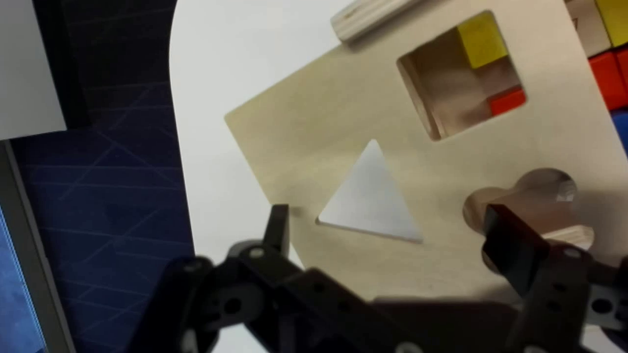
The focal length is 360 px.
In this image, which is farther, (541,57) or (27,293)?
(27,293)

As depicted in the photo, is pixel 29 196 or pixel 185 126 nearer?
pixel 185 126

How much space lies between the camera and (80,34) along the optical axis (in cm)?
131.9

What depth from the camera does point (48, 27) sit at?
128.1 centimetres

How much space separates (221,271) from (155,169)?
4.611ft

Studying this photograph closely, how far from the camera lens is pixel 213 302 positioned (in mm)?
110

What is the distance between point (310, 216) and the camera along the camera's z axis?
0.179 metres

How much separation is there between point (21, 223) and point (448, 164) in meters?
2.215

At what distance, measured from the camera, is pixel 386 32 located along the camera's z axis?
14.3cm

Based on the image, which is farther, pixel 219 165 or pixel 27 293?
pixel 27 293

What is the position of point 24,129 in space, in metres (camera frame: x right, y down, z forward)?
(-0.984, -0.164, 1.214)

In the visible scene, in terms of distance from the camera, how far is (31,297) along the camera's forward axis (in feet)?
6.018

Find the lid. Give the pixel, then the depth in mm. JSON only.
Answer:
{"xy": [314, 133], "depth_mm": 165}

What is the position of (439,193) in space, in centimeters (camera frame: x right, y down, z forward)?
(5.4, 0.7, 15.7)

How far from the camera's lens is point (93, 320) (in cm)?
184.7

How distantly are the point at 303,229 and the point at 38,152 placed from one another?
189.9 centimetres

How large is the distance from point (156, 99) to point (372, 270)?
130.5cm

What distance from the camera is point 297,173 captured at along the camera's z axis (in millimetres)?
174
